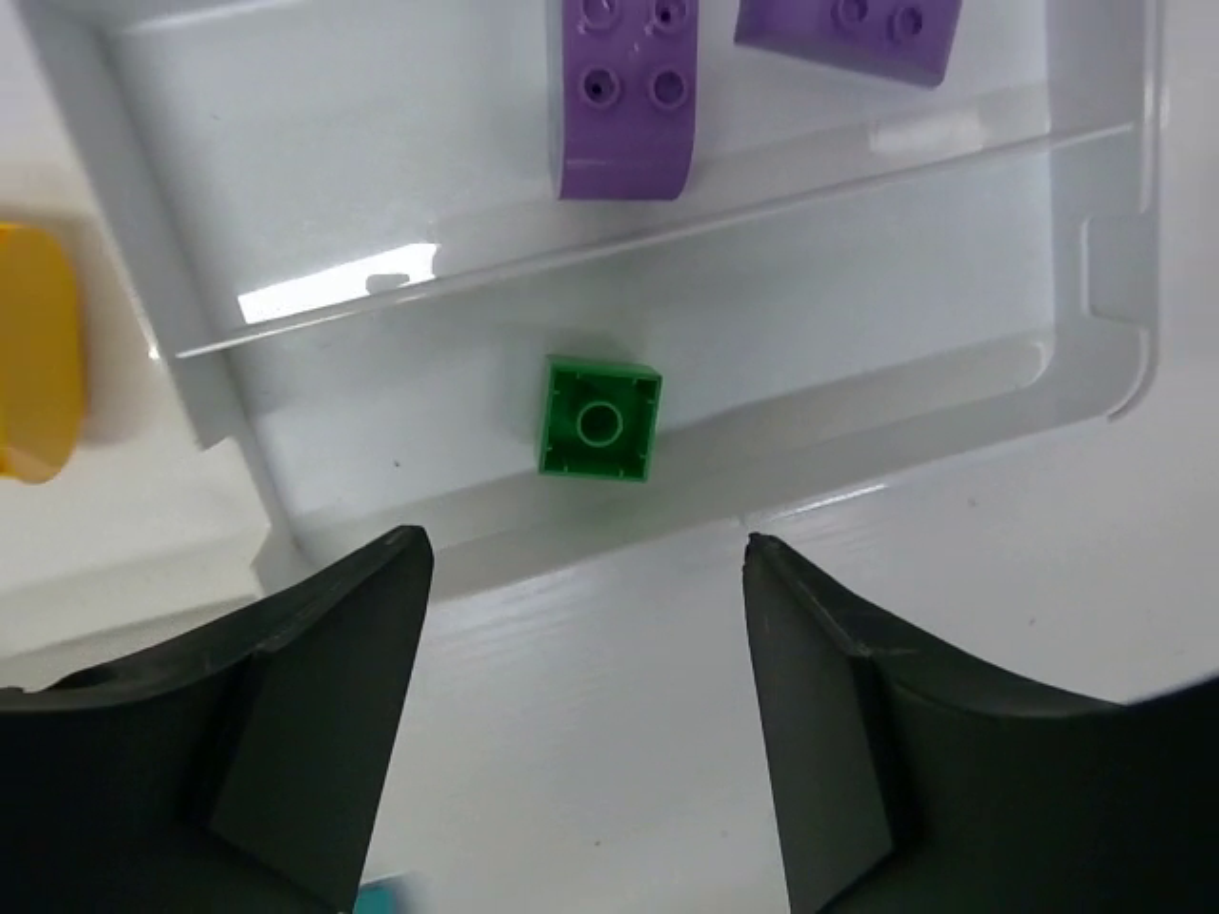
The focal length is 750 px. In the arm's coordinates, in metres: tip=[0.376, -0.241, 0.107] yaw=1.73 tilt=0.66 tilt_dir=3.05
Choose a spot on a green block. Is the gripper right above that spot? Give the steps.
Green block: at (602, 404)
Where the gripper would land: (545, 466)
Error right in the picture ≈ 0.017 m
Error up in the picture ≈ 0.017 m
Picture right, in the arm's axes = (cos(yaw), sin(yaw)) = (cos(1.73), sin(1.73)) = (-0.159, 0.987)
Picture up, in the arm's axes = (-sin(yaw), cos(yaw)) = (-0.987, -0.159)
Move = error right × picture right + error up × picture up = 0.017 × (-0.159, 0.987) + 0.017 × (-0.987, -0.159) = (-0.019, 0.014) m
Goal = tip + move = (0.376, -0.241) + (-0.019, 0.014) = (0.357, -0.227) m
Length of the move = √((-0.019)² + 0.014²) = 0.024 m
Lined up (within 0.02 m)? 0.024 ≥ 0.02, so no
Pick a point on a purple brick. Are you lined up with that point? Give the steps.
Purple brick: at (896, 39)
Where the gripper would land: (545, 466)
Error right in the picture ≈ 0.093 m
Error up in the picture ≈ 0.114 m
Picture right, in the arm's axes = (cos(yaw), sin(yaw)) = (cos(1.73), sin(1.73)) = (-0.159, 0.987)
Picture up, in the arm's axes = (-sin(yaw), cos(yaw)) = (-0.987, -0.159)
Move = error right × picture right + error up × picture up = 0.093 × (-0.159, 0.987) + 0.114 × (-0.987, -0.159) = (-0.127, 0.074) m
Goal = tip + move = (0.376, -0.241) + (-0.127, 0.074) = (0.249, -0.167) m
Length of the move = √((-0.127)² + 0.074²) = 0.147 m
Lined up (within 0.02 m)? 0.147 ≥ 0.02, so no
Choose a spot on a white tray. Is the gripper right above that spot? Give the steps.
White tray: at (899, 277)
Where the gripper would land: (545, 466)
Error right in the picture ≈ 0.116 m
Error up in the picture ≈ 0.052 m
Picture right, in the arm's axes = (cos(yaw), sin(yaw)) = (cos(1.73), sin(1.73)) = (-0.159, 0.987)
Picture up, in the arm's axes = (-sin(yaw), cos(yaw)) = (-0.987, -0.159)
Move = error right × picture right + error up × picture up = 0.116 × (-0.159, 0.987) + 0.052 × (-0.987, -0.159) = (-0.070, 0.106) m
Goal = tip + move = (0.376, -0.241) + (-0.070, 0.106) = (0.306, -0.135) m
Length of the move = √((-0.070)² + 0.106²) = 0.127 m
Lined up (within 0.02 m)? 0.127 ≥ 0.02, so no
